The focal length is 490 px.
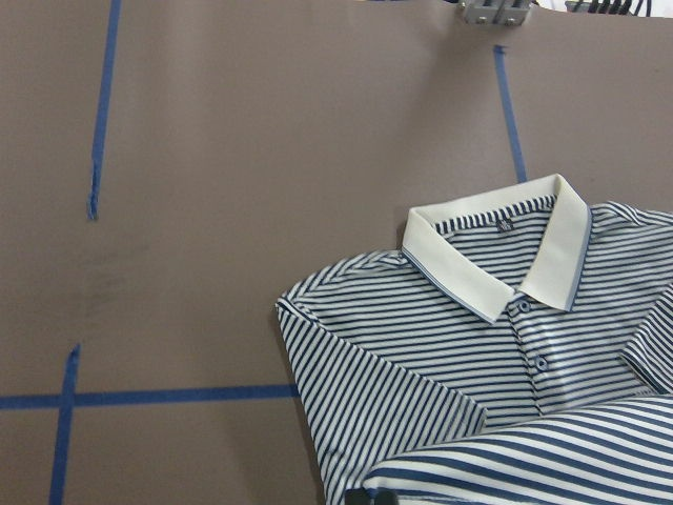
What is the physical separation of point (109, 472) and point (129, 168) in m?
0.252

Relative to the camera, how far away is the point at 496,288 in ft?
1.414

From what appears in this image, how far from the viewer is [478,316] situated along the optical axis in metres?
0.425

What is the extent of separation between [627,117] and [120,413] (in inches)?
22.20

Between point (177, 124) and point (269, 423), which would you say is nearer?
point (269, 423)

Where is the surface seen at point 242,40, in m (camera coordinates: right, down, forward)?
(-0.097, -0.219, 0.499)

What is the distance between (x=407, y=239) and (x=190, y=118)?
0.234 metres

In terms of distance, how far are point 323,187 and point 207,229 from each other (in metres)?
0.111

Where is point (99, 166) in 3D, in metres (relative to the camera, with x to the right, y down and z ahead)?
(-0.213, -0.079, 0.438)

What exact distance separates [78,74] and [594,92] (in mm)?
528

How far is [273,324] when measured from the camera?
16.06 inches

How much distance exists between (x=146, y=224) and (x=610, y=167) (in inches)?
17.82

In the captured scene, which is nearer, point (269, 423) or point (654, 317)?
point (269, 423)

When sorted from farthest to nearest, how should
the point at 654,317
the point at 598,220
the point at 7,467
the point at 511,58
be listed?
1. the point at 511,58
2. the point at 598,220
3. the point at 654,317
4. the point at 7,467

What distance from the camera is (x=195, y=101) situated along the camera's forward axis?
1.542ft

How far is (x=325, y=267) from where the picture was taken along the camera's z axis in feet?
1.400

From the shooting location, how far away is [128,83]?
0.469 meters

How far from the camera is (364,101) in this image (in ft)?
1.607

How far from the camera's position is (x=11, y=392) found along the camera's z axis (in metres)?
0.370

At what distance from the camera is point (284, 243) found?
0.432 meters

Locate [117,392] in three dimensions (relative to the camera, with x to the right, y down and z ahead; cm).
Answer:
(-17.0, 10.6, 37.8)

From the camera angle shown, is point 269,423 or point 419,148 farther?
point 419,148

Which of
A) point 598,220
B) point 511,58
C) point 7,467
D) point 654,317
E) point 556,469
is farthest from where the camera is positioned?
point 511,58
